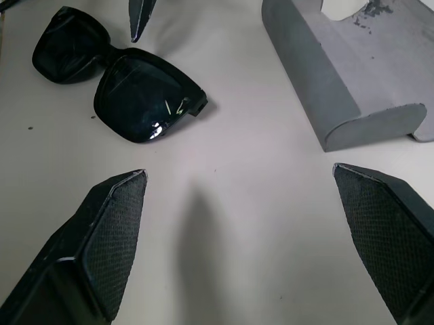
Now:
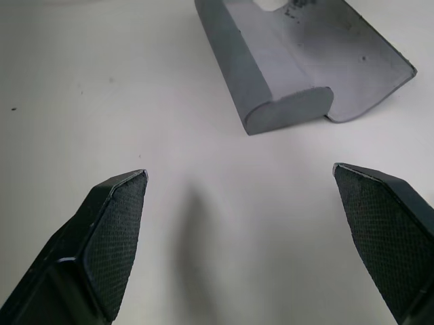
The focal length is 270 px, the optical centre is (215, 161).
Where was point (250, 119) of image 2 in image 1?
[331, 136]
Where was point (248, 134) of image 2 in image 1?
[324, 151]
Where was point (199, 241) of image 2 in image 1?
[285, 265]
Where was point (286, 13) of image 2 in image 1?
[355, 23]
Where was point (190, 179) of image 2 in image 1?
[269, 197]
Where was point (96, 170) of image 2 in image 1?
[174, 183]
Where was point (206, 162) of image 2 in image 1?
[285, 180]
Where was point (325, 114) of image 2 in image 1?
[412, 132]
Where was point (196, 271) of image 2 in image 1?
[284, 298]
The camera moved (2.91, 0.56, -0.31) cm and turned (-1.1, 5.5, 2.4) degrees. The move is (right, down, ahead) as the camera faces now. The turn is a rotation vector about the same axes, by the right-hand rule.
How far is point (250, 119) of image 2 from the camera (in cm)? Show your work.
Match in image 1: (331, 136)
Lens distortion: small
With the camera's turn undone = (331, 136) rotated by (1.1, -5.5, -2.4) degrees = (300, 128)
Parallax in x = 300 - 250 = 50 px
Pixels from centre = 300 - 215 = 85 px
Depth = (focal length * move right - pixels from centre * move ahead) / parallax = (270 * 2.91 - 85 * (-0.31)) / 50 = (785.7 - (-26.35)) / 50 = 812.05 / 50 = 16.2 cm
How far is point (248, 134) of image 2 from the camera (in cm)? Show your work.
Match in image 1: (324, 151)
Lens distortion: small
With the camera's turn undone = (324, 151) rotated by (1.1, -5.5, -2.4) degrees = (294, 142)
Parallax in x = 294 - 248 = 46 px
Pixels from centre = 294 - 215 = 79 px
Depth = (focal length * move right - pixels from centre * move ahead) / parallax = (270 * 2.91 - 79 * (-0.31)) / 46 = (785.7 - (-24.49)) / 46 = 810.19 / 46 = 17.6 cm
